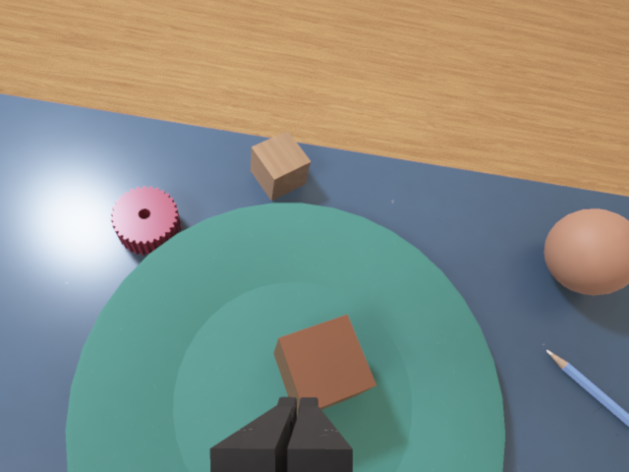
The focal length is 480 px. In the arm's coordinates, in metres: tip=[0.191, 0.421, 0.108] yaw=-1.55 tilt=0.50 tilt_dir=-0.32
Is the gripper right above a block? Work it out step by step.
Block: pixel (279, 165)
Spot straight below the gripper: (269, 443)
Gap right in the picture ~ -0.003 m
Gap up in the picture ~ 0.178 m
Picture right, in the arm's axes = (cos(yaw), sin(yaw)) = (cos(-1.55), sin(-1.55)) = (0.021, -1.000)
Picture up, in the arm's axes = (-sin(yaw), cos(yaw)) = (1.000, 0.021)
Move = gap right * picture right + gap up * picture up = -0.003 * (0.021, -1.000) + 0.178 * (1.000, 0.021) = (0.178, 0.007) m
Target = tip + move = (0.191, 0.421) + (0.178, 0.007) = (0.369, 0.428) m
Length of the move = sqrt(0.178**2 + 0.007**2) = 0.178 m
Lined up (within 0.02 m)? 0.178 >= 0.02, so no
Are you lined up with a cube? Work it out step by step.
Cube: pixel (323, 363)
Spot straight below the gripper: (269, 443)
Gap right in the picture ~ 0.026 m
Gap up in the picture ~ 0.039 m
Picture right, in the arm's axes = (cos(yaw), sin(yaw)) = (cos(-1.55), sin(-1.55)) = (0.021, -1.000)
Picture up, in the arm's axes = (-sin(yaw), cos(yaw)) = (1.000, 0.021)
Move = gap right * picture right + gap up * picture up = 0.026 * (0.021, -1.000) + 0.039 * (1.000, 0.021) = (0.040, -0.025) m
Target = tip + move = (0.191, 0.421) + (0.040, -0.025) = (0.231, 0.396) m
Length of the move = sqrt(0.040**2 + (-0.025)**2) = 0.047 m
Lined up (within 0.02 m)? 0.047 >= 0.02, so no
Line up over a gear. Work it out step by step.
Gear: pixel (140, 210)
Spot straight below the gripper: (269, 443)
Gap right in the picture ~ -0.093 m
Gap up in the picture ~ 0.140 m
Picture right, in the arm's axes = (cos(yaw), sin(yaw)) = (cos(-1.55), sin(-1.55)) = (0.021, -1.000)
Picture up, in the arm's axes = (-sin(yaw), cos(yaw)) = (1.000, 0.021)
Move = gap right * picture right + gap up * picture up = -0.093 * (0.021, -1.000) + 0.140 * (1.000, 0.021) = (0.138, 0.096) m
Target = tip + move = (0.191, 0.421) + (0.138, 0.096) = (0.329, 0.517) m
Length of the move = sqrt(0.138**2 + 0.096**2) = 0.168 m
Lined up before the move (within 0.02 m)? 0.168 >= 0.02, so no
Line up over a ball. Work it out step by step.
Ball: pixel (590, 252)
Spot straight below the gripper: (269, 443)
Gap right in the picture ~ 0.203 m
Gap up in the picture ~ 0.117 m
Picture right, in the arm's axes = (cos(yaw), sin(yaw)) = (cos(-1.55), sin(-1.55)) = (0.021, -1.000)
Picture up, in the arm's axes = (-sin(yaw), cos(yaw)) = (1.000, 0.021)
Move = gap right * picture right + gap up * picture up = 0.203 * (0.021, -1.000) + 0.117 * (1.000, 0.021) = (0.121, -0.201) m
Target = tip + move = (0.191, 0.421) + (0.121, -0.201) = (0.312, 0.220) m
Length of the move = sqrt(0.121**2 + (-0.201)**2) = 0.235 m
Lined up before the move (within 0.02 m)? 0.235 >= 0.02, so no
